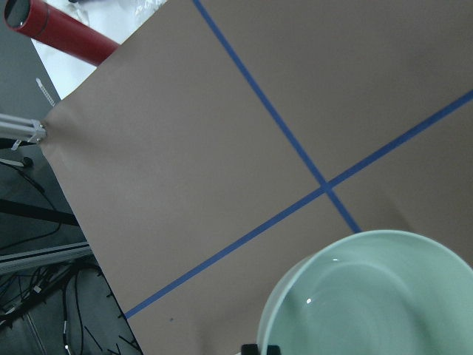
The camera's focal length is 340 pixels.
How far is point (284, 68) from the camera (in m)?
0.486
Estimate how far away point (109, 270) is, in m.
0.578
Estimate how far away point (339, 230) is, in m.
0.451
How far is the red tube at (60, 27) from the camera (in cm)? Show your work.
Physical size ≈ 5.6 cm
Endpoints: (52, 46), (66, 15)
Size in the image = √((66 − 52)² + (46 − 15)²) = 34 px
Distance = focal length × physical size ÷ size in the image = 340 × 5.6 ÷ 34 = 56.0 cm
